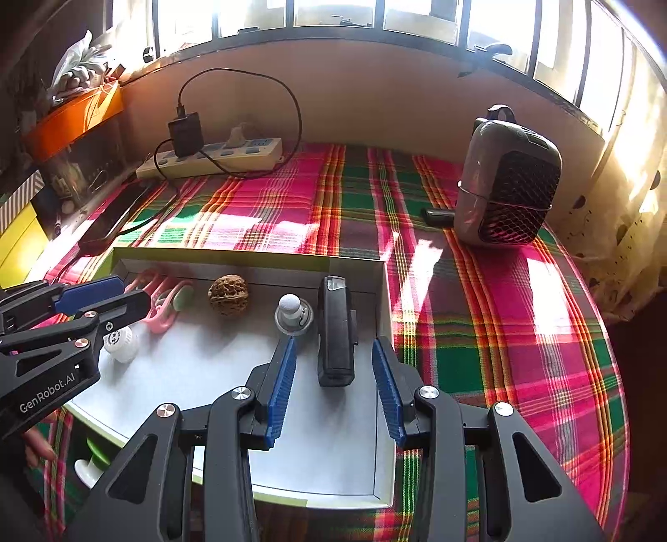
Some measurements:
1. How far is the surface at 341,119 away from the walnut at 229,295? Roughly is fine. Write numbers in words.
Fourteen inches.
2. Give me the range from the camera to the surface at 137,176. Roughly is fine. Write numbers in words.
Thirteen inches.
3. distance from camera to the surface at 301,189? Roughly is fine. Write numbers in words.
Twelve inches.
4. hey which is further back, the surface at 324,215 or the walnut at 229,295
The surface at 324,215.
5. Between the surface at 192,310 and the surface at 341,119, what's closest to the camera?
The surface at 192,310.
